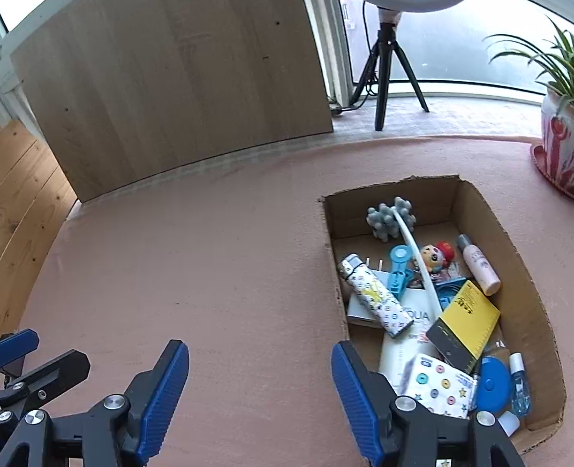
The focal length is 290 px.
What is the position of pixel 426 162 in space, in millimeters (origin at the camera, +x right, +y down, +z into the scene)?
(209, -111, 392)

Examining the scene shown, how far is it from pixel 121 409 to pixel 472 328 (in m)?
0.246

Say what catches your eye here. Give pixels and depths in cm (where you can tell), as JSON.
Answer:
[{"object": "cardboard box", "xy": [533, 302]}, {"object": "yellow-and-black card", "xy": [463, 325], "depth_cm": 19.6}, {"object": "blue clip", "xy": [400, 269], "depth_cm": 24.1}, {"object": "pink bottle", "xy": [479, 264], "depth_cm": 23.4}, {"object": "small blue bottle", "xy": [519, 389]}, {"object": "blue tape measure", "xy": [491, 384], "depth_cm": 16.9}]

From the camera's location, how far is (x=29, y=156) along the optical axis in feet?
1.448

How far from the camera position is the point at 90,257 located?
1.303 feet

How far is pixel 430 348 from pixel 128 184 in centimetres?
57.5

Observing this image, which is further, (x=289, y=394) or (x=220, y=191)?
(x=220, y=191)

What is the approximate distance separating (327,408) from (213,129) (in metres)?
0.452

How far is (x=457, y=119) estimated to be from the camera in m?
0.471

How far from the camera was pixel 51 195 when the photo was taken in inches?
19.20

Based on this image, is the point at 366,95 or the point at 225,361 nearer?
the point at 225,361

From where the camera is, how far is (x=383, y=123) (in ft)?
1.523

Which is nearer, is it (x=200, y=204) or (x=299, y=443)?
(x=299, y=443)

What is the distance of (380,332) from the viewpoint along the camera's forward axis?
0.241 metres

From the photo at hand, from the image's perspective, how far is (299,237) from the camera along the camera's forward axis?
33.8 cm

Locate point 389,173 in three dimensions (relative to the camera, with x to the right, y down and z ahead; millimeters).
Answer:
(144, -86, 385)

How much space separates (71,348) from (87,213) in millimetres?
311

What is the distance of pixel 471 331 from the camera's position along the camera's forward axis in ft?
0.636
